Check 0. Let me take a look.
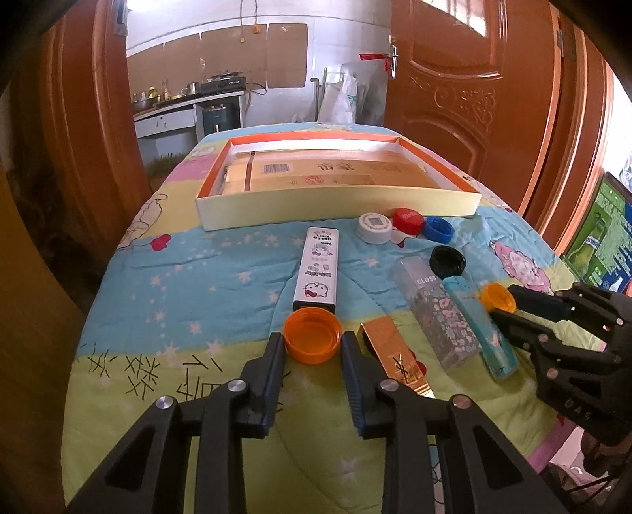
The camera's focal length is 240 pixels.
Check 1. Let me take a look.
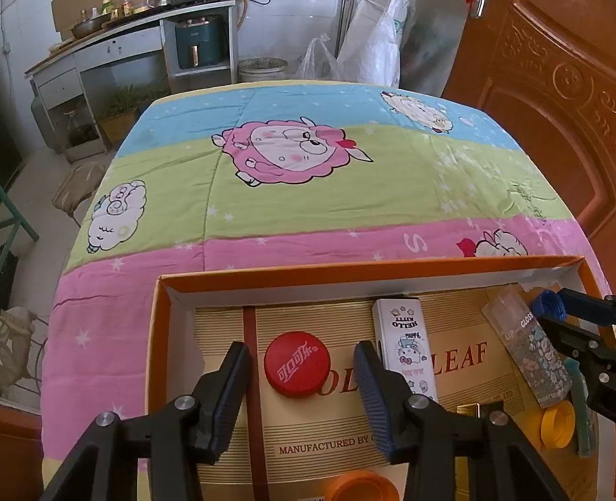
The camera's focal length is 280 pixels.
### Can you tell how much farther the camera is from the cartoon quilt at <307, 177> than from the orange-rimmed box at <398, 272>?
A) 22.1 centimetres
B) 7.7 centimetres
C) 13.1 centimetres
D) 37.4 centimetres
B

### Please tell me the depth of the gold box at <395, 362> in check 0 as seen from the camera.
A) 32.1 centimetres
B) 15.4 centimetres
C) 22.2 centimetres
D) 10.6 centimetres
D

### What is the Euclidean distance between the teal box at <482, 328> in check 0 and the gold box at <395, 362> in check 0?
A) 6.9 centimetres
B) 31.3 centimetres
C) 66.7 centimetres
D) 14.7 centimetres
A

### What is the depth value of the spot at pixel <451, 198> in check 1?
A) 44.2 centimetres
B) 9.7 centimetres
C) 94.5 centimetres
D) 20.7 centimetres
D

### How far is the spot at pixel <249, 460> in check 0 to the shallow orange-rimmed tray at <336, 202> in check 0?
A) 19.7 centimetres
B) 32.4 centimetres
A

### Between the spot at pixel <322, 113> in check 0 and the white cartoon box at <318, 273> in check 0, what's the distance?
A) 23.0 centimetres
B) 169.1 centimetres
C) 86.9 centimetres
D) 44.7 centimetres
B

